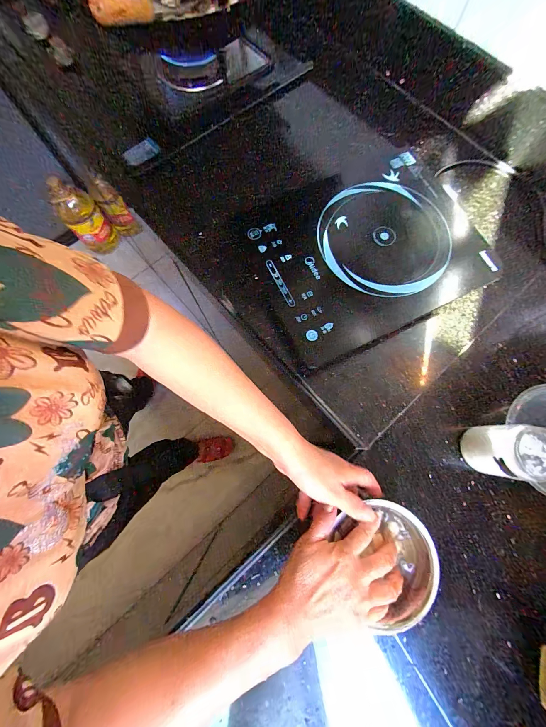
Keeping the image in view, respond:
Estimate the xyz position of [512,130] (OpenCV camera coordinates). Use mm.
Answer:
(420, -408, 498)

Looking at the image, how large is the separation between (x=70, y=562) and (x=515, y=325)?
62.3 centimetres

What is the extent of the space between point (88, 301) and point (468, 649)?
0.567 metres

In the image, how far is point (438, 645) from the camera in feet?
1.146

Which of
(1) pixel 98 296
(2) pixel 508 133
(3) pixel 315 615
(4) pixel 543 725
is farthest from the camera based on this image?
(2) pixel 508 133

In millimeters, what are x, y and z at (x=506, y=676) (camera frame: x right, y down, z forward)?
(283, 379, 344)

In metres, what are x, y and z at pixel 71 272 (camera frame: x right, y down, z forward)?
(-0.144, -0.065, 0.204)

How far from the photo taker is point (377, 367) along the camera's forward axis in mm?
434

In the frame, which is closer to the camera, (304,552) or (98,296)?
(98,296)

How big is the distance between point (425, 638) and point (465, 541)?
12.7cm

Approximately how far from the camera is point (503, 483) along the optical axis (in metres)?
0.387

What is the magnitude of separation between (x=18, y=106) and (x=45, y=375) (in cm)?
28.3

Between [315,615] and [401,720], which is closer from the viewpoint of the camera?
[315,615]

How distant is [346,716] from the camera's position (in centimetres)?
34.3

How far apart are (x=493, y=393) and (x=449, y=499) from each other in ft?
0.556

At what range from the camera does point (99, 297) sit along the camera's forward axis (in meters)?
0.217

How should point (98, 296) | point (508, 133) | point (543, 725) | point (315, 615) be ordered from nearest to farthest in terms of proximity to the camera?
point (98, 296)
point (315, 615)
point (543, 725)
point (508, 133)

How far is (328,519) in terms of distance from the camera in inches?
12.42

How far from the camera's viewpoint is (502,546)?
37.6 centimetres

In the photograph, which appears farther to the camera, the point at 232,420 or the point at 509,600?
the point at 509,600

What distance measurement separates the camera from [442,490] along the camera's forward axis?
1.293 ft

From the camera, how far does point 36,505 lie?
0.692ft

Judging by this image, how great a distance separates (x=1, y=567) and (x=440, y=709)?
0.475m
